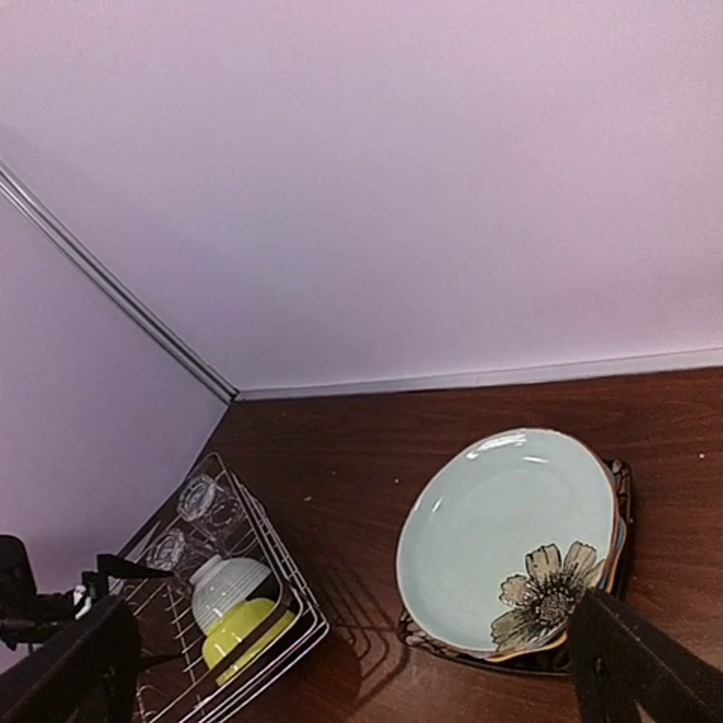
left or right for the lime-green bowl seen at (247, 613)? left
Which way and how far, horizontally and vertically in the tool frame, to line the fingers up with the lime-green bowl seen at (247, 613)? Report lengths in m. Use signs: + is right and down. -0.098, 0.315
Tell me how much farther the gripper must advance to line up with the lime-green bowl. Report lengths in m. 0.245
